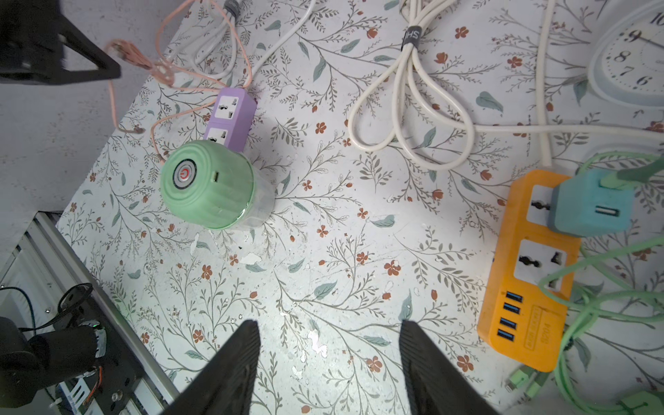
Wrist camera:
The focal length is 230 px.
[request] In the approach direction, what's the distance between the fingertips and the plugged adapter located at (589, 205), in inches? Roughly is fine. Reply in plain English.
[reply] Still 3 inches.
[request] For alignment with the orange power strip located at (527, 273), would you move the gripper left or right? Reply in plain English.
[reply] From what I can see, right.
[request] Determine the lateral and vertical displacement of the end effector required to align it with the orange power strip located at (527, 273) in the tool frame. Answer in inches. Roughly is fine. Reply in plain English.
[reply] You'd move 7 inches to the right and 2 inches down.
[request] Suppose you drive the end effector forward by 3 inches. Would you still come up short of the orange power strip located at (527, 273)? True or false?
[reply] True.
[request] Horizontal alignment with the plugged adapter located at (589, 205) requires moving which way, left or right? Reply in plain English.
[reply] Should be right.
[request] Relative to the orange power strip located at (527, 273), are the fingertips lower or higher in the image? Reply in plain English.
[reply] In the image, the fingertips appear lower than the orange power strip located at (527, 273).
